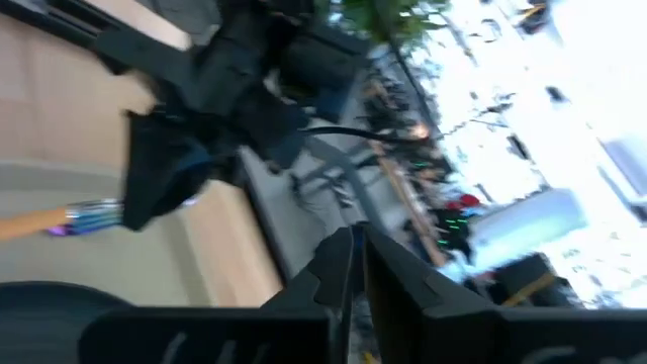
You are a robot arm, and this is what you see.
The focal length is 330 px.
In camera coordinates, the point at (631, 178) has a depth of 3.2 m.
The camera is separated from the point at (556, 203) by 3.5 m.
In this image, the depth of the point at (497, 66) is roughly 3.9 m.
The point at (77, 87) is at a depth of 0.4 m.
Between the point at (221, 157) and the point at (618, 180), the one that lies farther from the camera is the point at (618, 180).
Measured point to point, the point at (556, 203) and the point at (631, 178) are 0.7 m apart.
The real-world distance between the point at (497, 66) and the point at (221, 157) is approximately 4.5 m.
